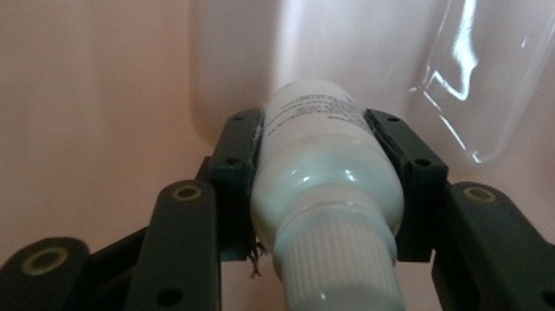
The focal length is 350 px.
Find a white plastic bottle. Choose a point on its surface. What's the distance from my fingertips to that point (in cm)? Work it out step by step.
Where the fingertips would meet: pixel (304, 142), depth: about 11.2 cm
White plastic bottle: pixel (328, 198), depth: about 6.5 cm
Forward = object depth - fingertip depth = 6.5 - 11.2 = -4.7 cm
Right of the fingertips: about 0.1 cm
Down from the fingertips: about 0.8 cm
Straight-line distance = sqrt(forward^2 + right^2 + down^2) = sqrt((-4.7)^2 + 0.1^2 + 0.8^2) = 4.8 cm
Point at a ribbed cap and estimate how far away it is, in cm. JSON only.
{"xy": [336, 267], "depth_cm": 5.5}
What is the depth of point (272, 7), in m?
0.13
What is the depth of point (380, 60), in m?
0.14
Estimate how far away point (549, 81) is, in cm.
13.3
